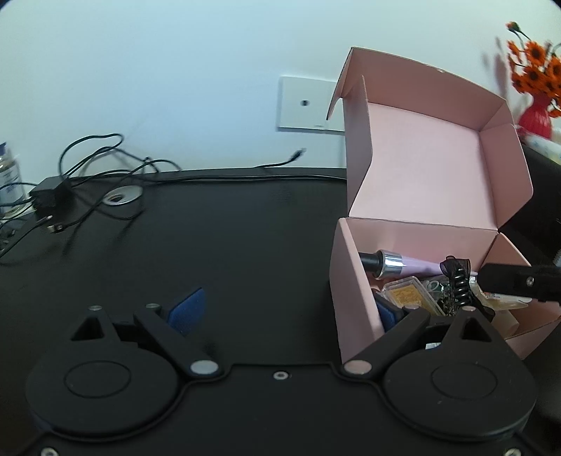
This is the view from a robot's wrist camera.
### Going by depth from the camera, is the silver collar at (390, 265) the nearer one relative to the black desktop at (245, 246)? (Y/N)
Y

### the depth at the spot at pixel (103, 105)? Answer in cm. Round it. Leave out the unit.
33

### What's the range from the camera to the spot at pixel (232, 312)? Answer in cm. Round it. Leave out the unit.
18

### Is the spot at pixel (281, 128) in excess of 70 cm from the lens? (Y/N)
N

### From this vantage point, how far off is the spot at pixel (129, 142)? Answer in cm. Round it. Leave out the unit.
38

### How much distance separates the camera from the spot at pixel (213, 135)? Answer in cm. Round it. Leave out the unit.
41

